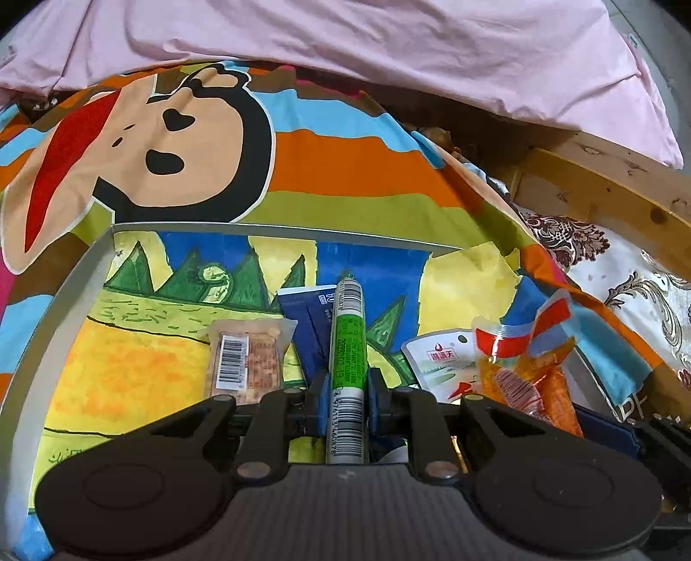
the blue packet near (309, 319) z distance from camera (m) = 0.21
closer: the soft striped cartoon blanket near (354, 163) or the slim green stick snack near (348, 362) = slim green stick snack
sensor-to-wrinkled pink sheet near (389, 56) distance (m) = 0.39
the surface at (304, 206) distance from viewpoint (m) = 0.30
dist the slim green stick snack near (348, 362) to the soft striped cartoon blanket near (354, 163) (m) = 0.27
